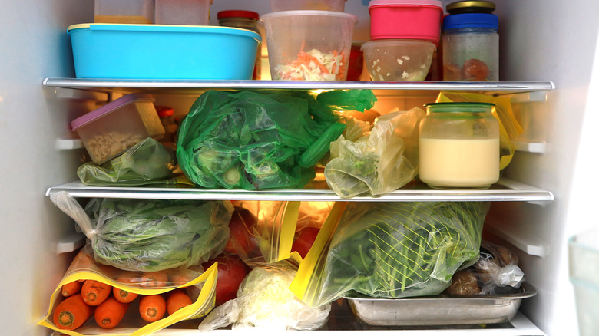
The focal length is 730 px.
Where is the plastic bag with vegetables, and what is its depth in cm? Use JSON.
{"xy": [392, 251], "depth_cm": 76.3}
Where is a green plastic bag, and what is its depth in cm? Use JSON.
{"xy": [261, 136], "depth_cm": 76.6}
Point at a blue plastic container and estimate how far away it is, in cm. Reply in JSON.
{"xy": [163, 51], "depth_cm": 75.8}
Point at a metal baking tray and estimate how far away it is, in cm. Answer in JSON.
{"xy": [440, 308], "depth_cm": 76.1}
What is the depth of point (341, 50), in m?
0.78
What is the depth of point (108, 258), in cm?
75.7
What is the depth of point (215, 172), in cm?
76.0
